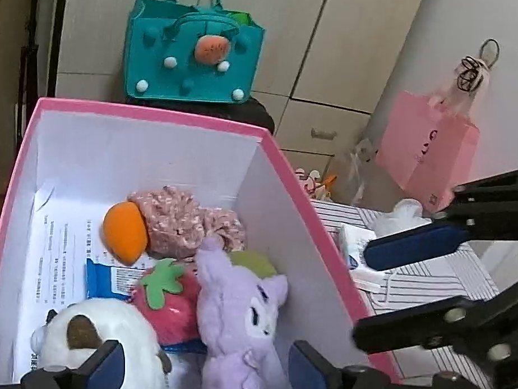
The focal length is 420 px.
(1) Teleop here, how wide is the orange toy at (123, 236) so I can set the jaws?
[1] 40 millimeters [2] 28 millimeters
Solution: 1
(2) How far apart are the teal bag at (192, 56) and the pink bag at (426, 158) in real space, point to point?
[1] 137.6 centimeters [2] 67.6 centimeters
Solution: 2
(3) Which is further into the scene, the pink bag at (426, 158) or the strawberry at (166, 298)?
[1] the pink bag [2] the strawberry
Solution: 1
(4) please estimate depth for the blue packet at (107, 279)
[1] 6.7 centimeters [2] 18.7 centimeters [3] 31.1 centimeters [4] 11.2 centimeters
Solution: 3
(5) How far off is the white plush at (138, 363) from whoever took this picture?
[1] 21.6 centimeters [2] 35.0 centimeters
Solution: 1
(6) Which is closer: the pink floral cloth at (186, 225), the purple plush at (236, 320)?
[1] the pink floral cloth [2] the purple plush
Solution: 2
